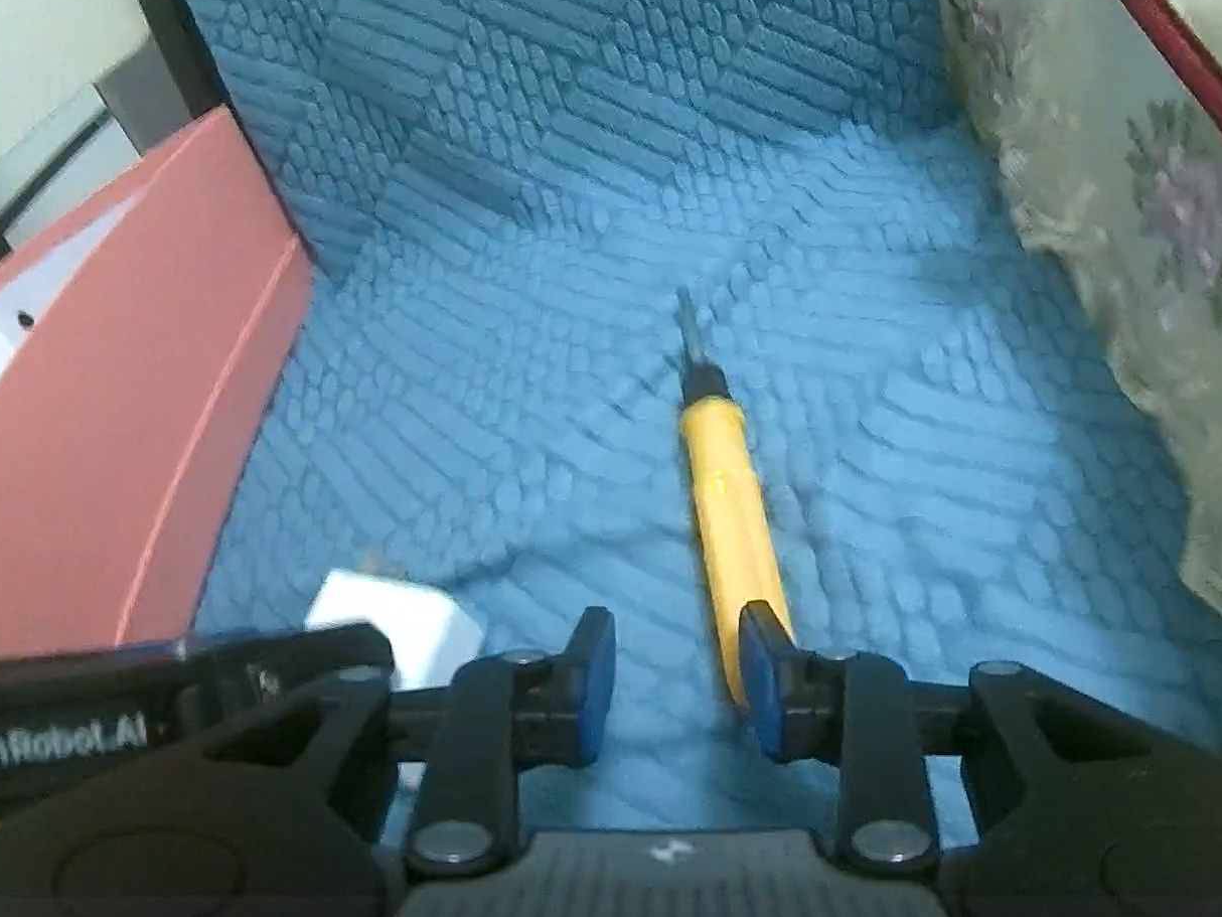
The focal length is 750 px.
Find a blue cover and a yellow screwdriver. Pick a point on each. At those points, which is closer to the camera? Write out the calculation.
Blue cover: pixel (542, 77), depth ≈ 32.8 cm
Yellow screwdriver: pixel (738, 549), depth ≈ 19.9 cm
Depths: 19.9 < 32.8
Answer: yellow screwdriver
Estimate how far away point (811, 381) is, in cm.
26.0
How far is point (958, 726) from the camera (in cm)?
8.8
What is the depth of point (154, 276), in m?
0.258
